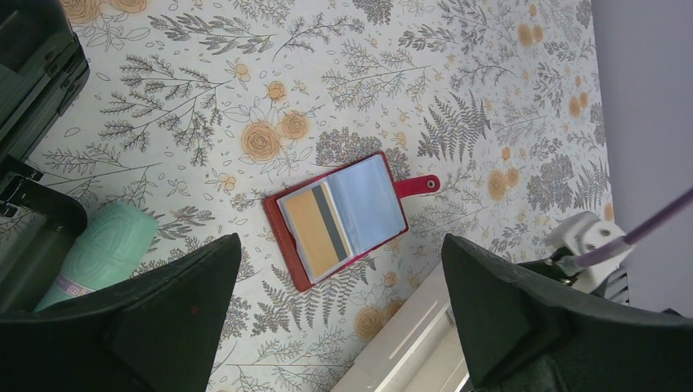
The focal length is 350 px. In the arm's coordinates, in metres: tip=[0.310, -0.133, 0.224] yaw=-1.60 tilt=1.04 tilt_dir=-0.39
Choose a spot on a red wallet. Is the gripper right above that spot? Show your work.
Red wallet: pixel (417, 185)
Where the gripper would land: (229, 232)
Offset right in the image ≈ 0.214 m
Offset up in the image ≈ 0.054 m
Image right, in the arm's axes = (cos(yaw), sin(yaw)) = (cos(-1.60), sin(-1.60)) = (-0.029, -1.000)
Image up, in the arm's axes = (-sin(yaw), cos(yaw)) = (1.000, -0.029)
Move = offset right · image right + offset up · image up = 0.214 · (-0.029, -1.000) + 0.054 · (1.000, -0.029) = (0.048, -0.216) m
New position = tip + move = (0.310, -0.133) + (0.048, -0.216) = (0.358, -0.349) m
Length of the move = √(0.048² + (-0.216)²) = 0.221 m
Lined up (within 0.02 m)? 0.221 ≥ 0.02, so no
